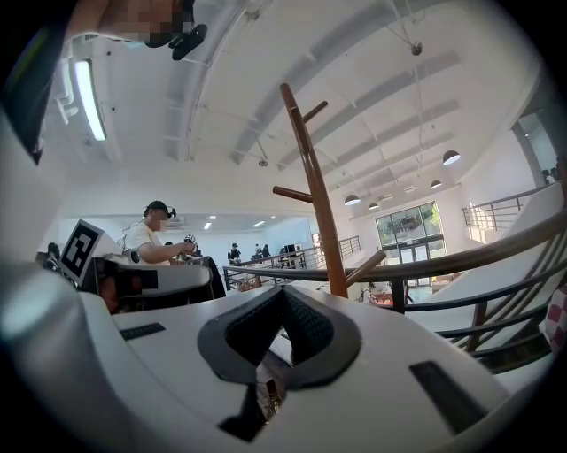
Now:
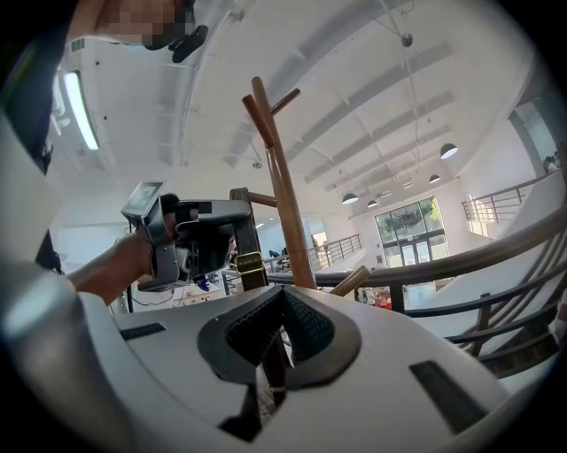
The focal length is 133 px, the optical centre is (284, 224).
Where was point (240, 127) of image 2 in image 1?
[247, 125]
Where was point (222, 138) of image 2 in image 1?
[229, 134]
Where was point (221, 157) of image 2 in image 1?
[227, 153]
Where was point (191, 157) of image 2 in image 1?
[197, 151]
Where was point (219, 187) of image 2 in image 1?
[223, 183]
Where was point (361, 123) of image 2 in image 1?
[366, 126]
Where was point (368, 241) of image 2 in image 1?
[368, 243]
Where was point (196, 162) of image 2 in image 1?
[201, 157]
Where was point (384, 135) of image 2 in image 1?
[389, 139]
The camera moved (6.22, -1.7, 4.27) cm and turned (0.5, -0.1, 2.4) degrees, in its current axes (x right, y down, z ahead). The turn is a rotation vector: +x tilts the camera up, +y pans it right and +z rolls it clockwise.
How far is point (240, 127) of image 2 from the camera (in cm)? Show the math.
In image 1: (247, 125)
Lens distortion: too large to triangulate
Depth ≈ 230.5 cm
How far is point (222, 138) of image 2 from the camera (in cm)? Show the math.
In image 1: (229, 134)
Lens distortion: too large to triangulate
Depth ≈ 242.9 cm
